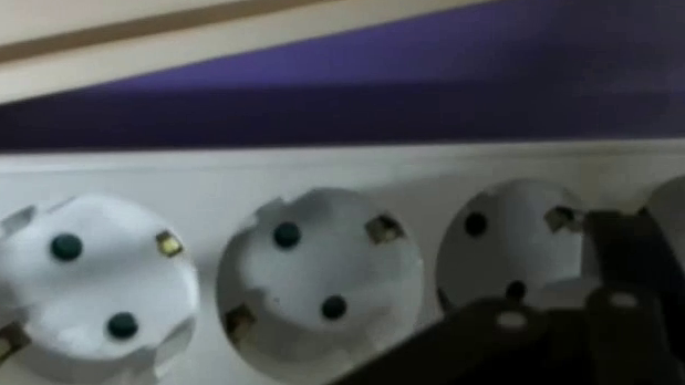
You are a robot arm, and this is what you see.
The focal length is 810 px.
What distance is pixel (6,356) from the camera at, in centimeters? 16.2 cm from the camera.
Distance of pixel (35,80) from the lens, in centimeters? 16.1 cm, roughly.
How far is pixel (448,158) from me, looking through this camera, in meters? Estimated at 0.161 m.
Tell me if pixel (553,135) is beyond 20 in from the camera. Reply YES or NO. NO.
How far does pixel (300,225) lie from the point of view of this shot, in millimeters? Around 176 mm.
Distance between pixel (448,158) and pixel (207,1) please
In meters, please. Looks like 0.068 m.
